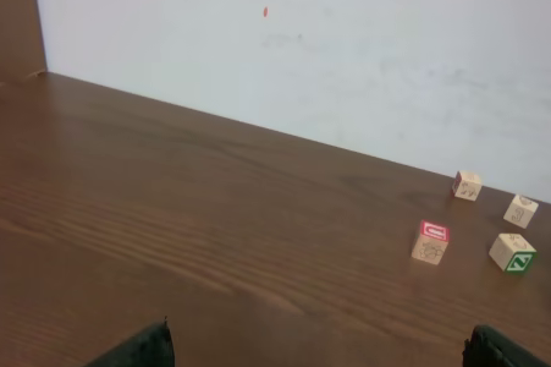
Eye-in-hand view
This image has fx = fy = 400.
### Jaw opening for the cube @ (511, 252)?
Roughly 1.8 inches.

